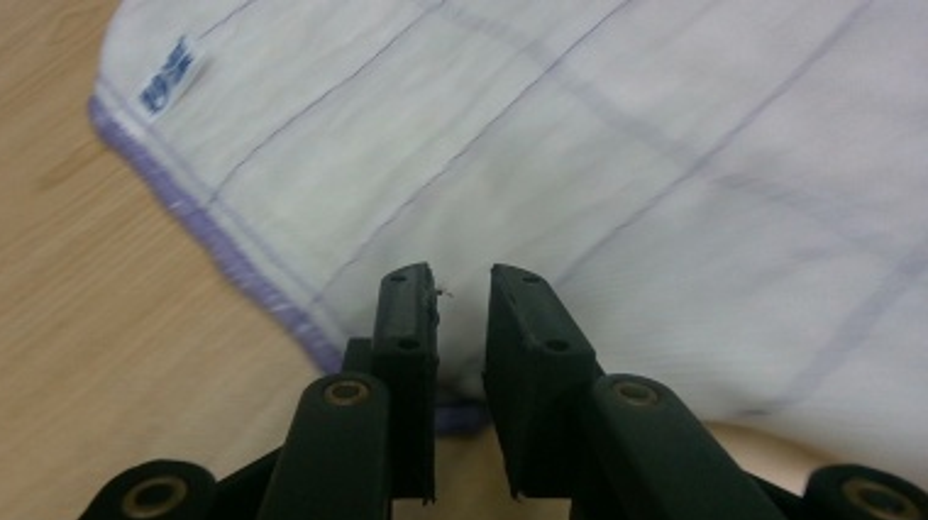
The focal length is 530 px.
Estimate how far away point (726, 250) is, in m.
0.119
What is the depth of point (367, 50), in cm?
15.9
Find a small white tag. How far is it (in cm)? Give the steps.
Position in the image: (174, 76)
Edges: (145, 114), (197, 46)
Size in the image = √((197 - 145)² + (114 - 46)²) = 86 px
True size ≈ 2.7 cm
Distance from the camera = focal length × true size / size in the image = 530 × 2.7 / 86 = 16.6 cm
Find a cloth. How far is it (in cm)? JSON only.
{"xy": [653, 150], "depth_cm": 13.1}
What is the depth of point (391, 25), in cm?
16.1
